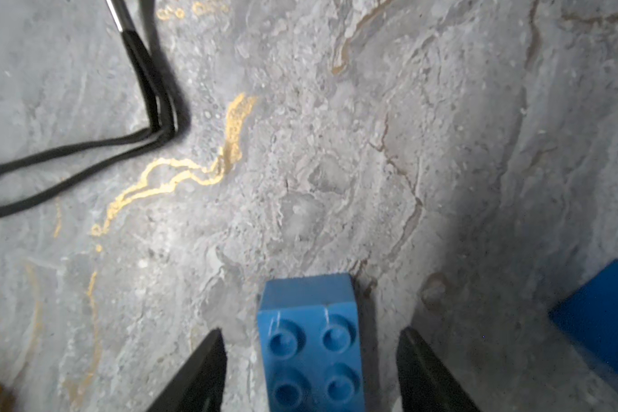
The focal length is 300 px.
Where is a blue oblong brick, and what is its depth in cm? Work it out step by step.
Position in the image: (311, 380)
Edges: (264, 371), (361, 362)
Size in the image = √((361 - 264)² + (371 - 362)²) = 97 px
True size ≈ 3.1 cm
Depth = focal length · true size / size in the image = 300 · 3.1 / 97 = 9.6 cm
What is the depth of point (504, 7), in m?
0.099
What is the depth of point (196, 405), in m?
0.074
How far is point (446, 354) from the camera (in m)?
0.118
